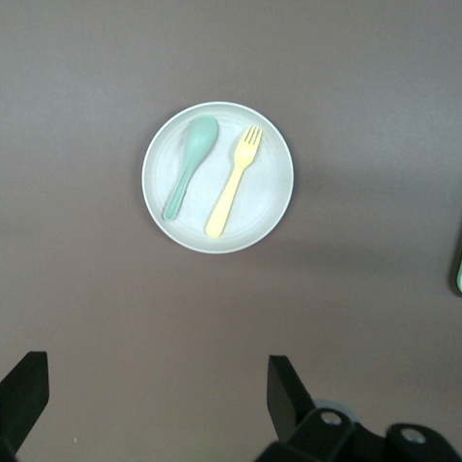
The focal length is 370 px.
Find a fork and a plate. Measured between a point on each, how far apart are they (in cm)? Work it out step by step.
Fork: pixel (246, 149), depth ~ 48.9 cm
Plate: pixel (266, 187), depth ~ 51.2 cm
Difference in the image plane ~ 5.5 cm
Depth difference = 51.2 - 48.9 = 2.3 cm
Distance = sqrt(difference in the image plane**2 + depth difference**2) = sqrt(5.5**2 + 2.3**2) = 6.0 cm
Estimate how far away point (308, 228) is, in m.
0.53
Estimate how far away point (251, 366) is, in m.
0.58
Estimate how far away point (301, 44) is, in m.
0.47
